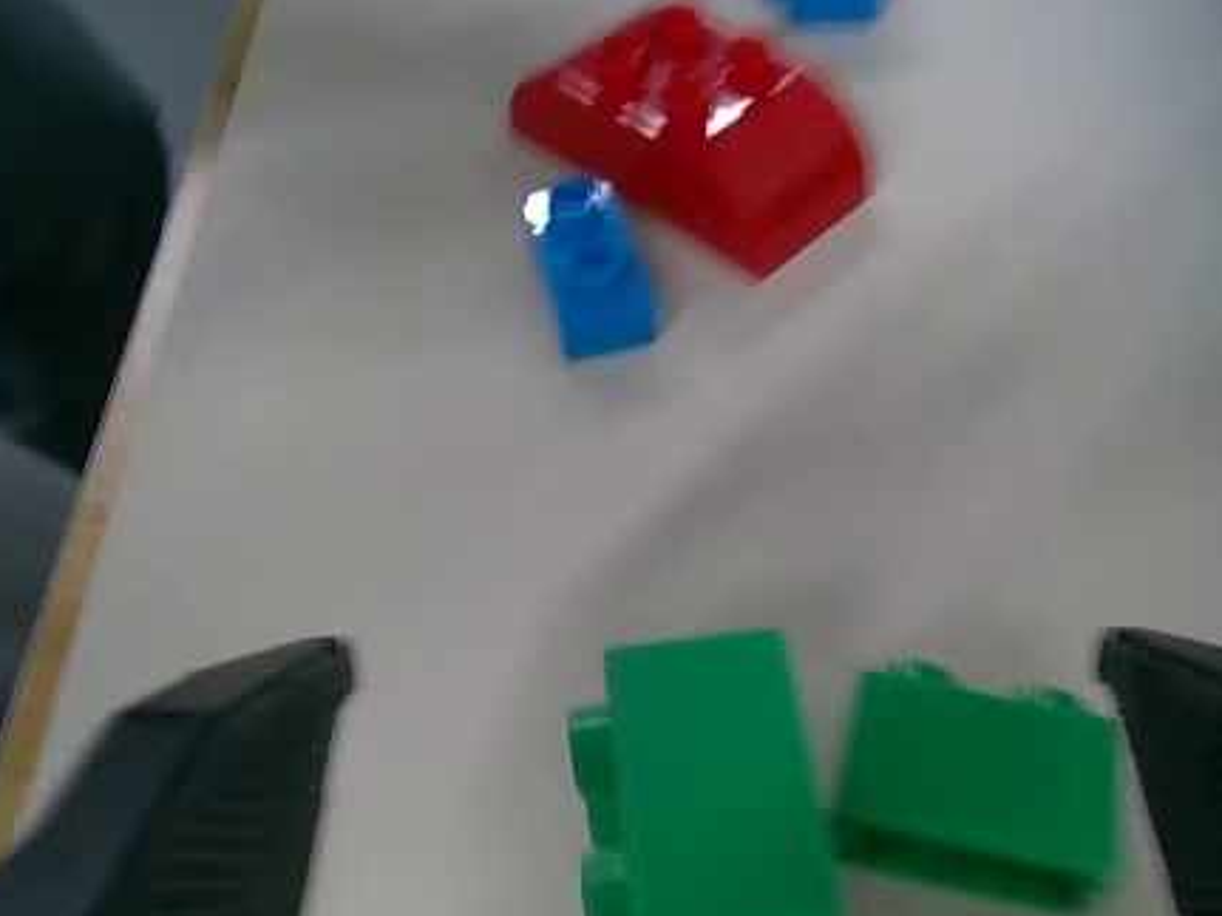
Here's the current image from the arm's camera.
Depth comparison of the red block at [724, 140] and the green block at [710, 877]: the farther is the red block.
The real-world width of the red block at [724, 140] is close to 34 millimeters.
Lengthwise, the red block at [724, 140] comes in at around 54 millimeters.
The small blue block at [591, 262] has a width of 15 millimeters.
